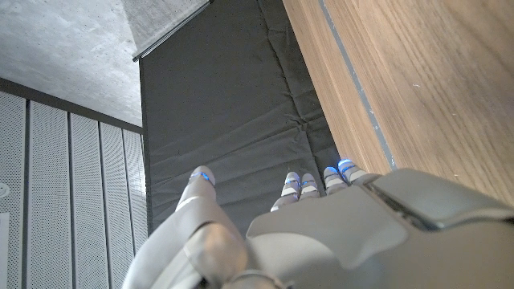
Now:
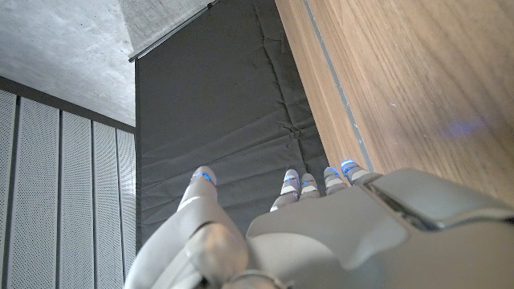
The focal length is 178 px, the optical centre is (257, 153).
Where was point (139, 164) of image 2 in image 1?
[147, 162]
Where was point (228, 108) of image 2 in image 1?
[234, 103]
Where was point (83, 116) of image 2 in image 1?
[90, 118]
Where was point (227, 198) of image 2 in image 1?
[237, 192]
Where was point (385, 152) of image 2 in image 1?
[405, 135]
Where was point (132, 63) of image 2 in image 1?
[136, 62]
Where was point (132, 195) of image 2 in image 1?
[141, 193]
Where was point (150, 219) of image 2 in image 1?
[161, 215]
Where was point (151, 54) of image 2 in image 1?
[154, 53]
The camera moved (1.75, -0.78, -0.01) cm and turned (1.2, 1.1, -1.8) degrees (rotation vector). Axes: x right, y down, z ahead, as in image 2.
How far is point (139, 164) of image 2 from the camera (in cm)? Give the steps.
Same point in image 1: (147, 162)
Lens distortion: small
Without the rotation = (147, 162) rotated by (-1.2, -1.1, 1.8) degrees = (142, 162)
Parallax in x = 142 - 139 = 3 px, too small to triangulate
Estimated depth ≈ 87.2 cm
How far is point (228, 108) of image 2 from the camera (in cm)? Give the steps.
Same point in image 1: (234, 103)
Lens distortion: small
Without the rotation = (234, 103) rotated by (-1.2, -1.1, 1.8) degrees = (232, 106)
Parallax in x = 232 - 228 = 4 px, too small to triangulate
Estimated depth ≈ 77.3 cm
